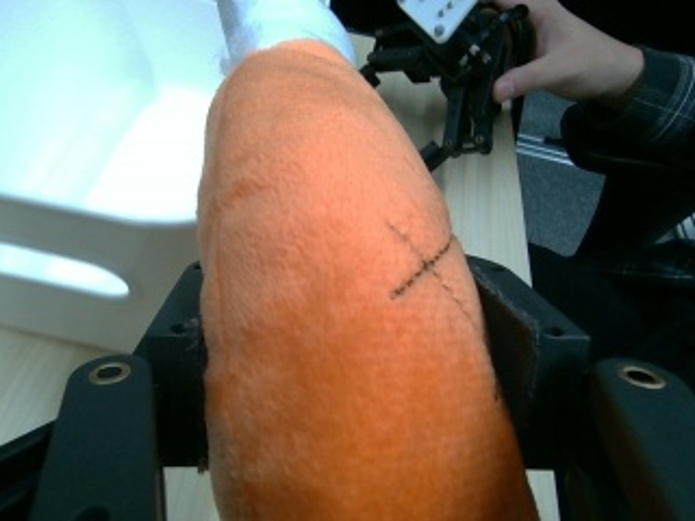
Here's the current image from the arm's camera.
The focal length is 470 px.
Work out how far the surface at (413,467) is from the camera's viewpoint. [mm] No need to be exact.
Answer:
~63 mm.
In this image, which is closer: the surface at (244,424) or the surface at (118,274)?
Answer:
The surface at (244,424).
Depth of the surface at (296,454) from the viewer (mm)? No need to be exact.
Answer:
~63 mm.
